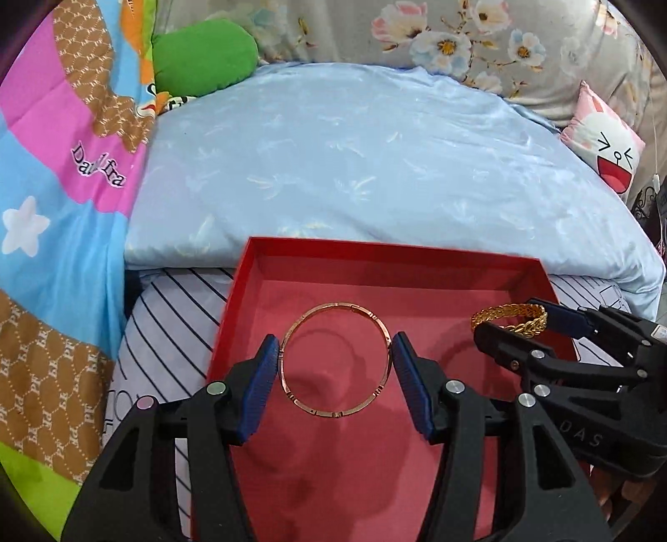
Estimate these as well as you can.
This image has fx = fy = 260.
camera-nearest of the spot at (x=141, y=338) and the spot at (x=428, y=109)	the spot at (x=141, y=338)
farther-by the spot at (x=276, y=403) vs the spot at (x=259, y=401)	7 cm
camera-nearest of the red box @ (x=537, y=292) and the spot at (x=525, y=174)	the red box @ (x=537, y=292)
